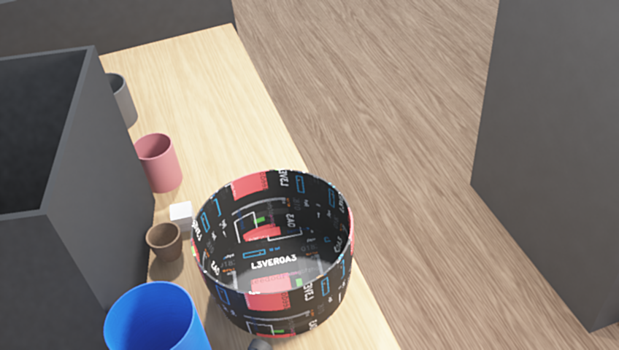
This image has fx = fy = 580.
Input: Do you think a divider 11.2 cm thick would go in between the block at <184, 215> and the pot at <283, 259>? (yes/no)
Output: No.
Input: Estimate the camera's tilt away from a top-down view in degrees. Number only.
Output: 46
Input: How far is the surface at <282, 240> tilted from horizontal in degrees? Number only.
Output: 0
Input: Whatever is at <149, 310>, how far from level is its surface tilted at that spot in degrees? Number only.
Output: 90
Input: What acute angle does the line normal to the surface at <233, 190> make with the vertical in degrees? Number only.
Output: 89
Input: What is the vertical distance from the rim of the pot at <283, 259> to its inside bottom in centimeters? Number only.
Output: 11.5
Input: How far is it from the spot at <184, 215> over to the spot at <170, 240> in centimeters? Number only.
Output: 4.5
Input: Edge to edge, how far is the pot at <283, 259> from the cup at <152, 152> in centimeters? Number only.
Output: 16.5
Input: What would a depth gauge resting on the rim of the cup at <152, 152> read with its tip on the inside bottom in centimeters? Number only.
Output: 7.8
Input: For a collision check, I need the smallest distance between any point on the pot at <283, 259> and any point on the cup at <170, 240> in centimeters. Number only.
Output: 5.2
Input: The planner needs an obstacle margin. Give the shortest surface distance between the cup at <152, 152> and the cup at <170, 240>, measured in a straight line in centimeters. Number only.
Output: 10.9
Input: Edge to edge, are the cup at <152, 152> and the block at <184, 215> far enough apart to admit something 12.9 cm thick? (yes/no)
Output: No.
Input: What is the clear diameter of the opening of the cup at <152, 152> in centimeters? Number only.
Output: 6.3
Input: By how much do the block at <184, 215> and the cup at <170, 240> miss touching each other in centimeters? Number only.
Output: 1.4
